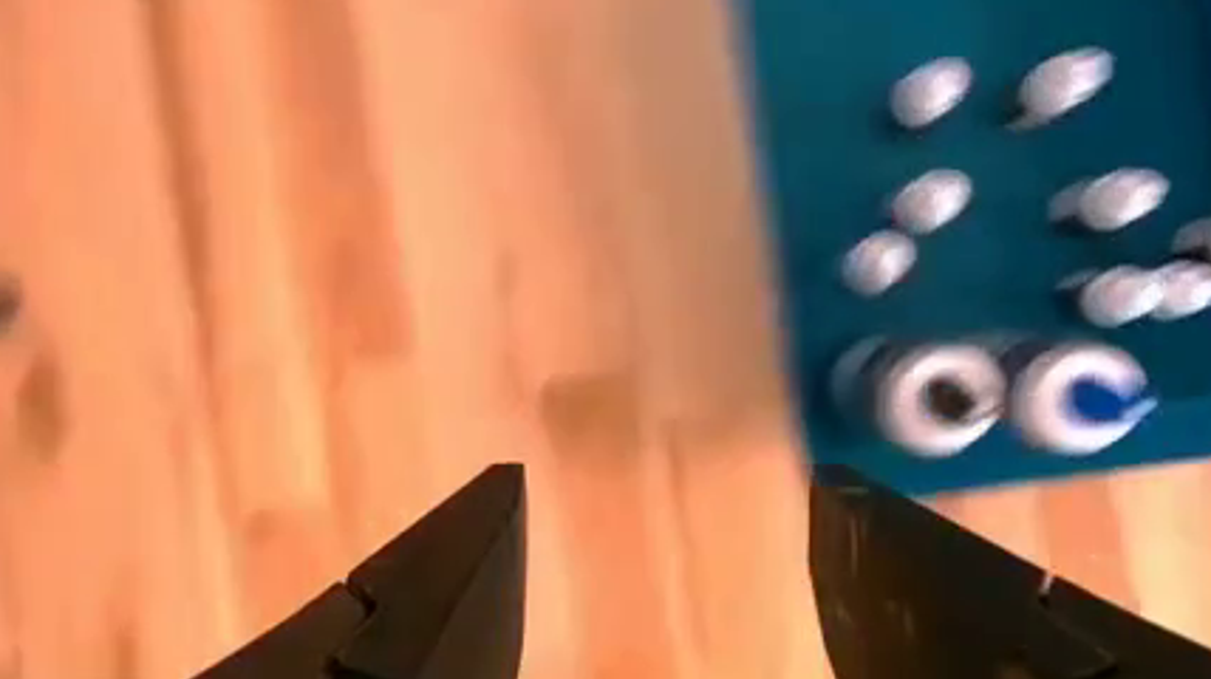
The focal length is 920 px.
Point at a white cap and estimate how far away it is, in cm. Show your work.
Pixel: (929, 94)
Edge pixels: (894, 116), (969, 66)
Apparent size = √((969 - 894)² + (116 - 66)²) = 90 px
Actual size ≈ 2.9 cm
Depth = focal length × actual size / apparent size = 920 × 2.9 / 90 = 29.6 cm
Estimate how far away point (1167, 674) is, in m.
0.06
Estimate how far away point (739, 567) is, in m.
0.35
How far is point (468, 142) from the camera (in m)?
0.36
